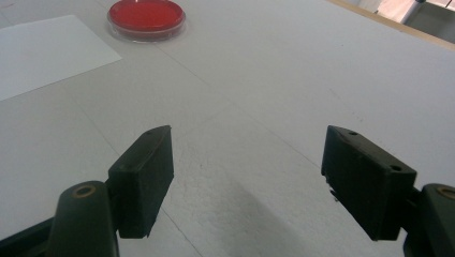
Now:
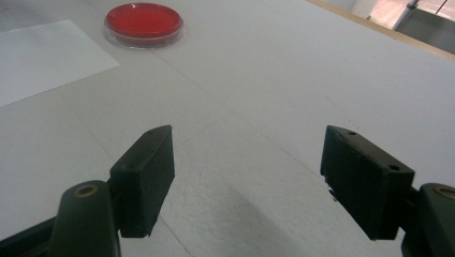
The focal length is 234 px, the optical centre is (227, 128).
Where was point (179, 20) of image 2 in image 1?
[182, 14]
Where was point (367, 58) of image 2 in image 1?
[372, 51]
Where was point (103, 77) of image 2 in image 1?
[106, 70]
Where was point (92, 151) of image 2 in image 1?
[95, 142]
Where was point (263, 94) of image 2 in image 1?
[265, 87]
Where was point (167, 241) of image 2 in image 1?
[168, 230]
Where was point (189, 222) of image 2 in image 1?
[189, 211]
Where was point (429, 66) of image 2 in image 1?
[437, 59]
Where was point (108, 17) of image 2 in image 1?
[111, 11]
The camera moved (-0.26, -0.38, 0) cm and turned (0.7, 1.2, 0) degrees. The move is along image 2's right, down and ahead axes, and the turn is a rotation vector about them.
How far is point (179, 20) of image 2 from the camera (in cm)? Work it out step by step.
Same point in image 1: (182, 14)
Lens distortion: small
Corrected for the turn = (182, 14) rotated by (-0.7, -1.2, 0) degrees = (177, 17)
Parallax in y = 17 - 20 = -3 px, too small to triangulate
Depth ~ 25.0 cm
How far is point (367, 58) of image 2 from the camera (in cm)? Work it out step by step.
Same point in image 1: (372, 51)
Lens distortion: small
Corrected for the turn = (372, 51) rotated by (-0.7, -1.2, 0) degrees = (365, 55)
Parallax in y = 55 - 58 = -3 px, too small to triangulate
Depth ~ 28.1 cm
